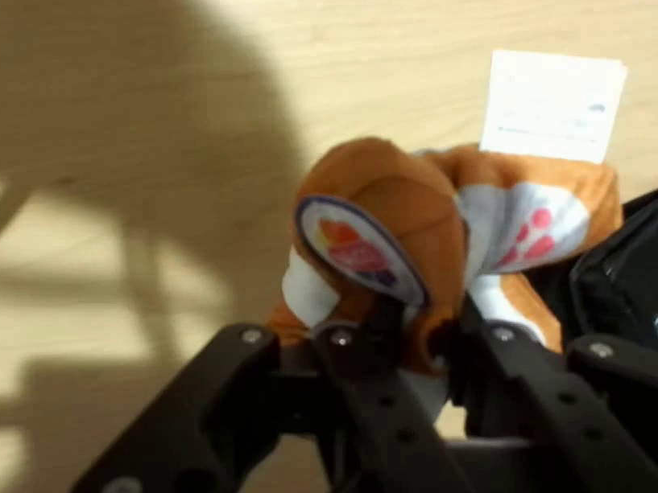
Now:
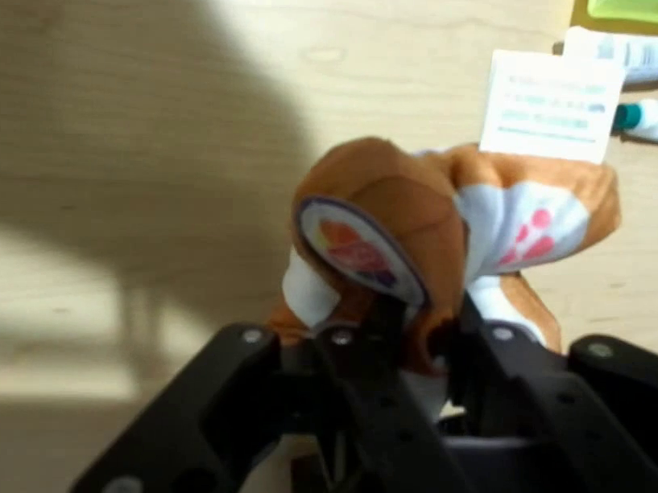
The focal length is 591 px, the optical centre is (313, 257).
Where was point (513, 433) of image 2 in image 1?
on the gripper
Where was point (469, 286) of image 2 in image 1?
moved
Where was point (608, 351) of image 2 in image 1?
on the gripper
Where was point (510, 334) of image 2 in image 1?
on the gripper
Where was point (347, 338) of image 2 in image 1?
on the gripper
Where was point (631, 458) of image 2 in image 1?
on the gripper
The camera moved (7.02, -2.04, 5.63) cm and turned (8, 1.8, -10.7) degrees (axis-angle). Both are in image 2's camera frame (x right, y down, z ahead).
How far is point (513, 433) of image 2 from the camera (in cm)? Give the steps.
Match in image 1: it moves with the camera, so can't triangulate
Depth by eye ≈ 11.0 cm
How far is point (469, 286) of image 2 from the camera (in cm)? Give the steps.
Match in image 1: it moved, so can't triangulate
Depth by eye ≈ 15.3 cm
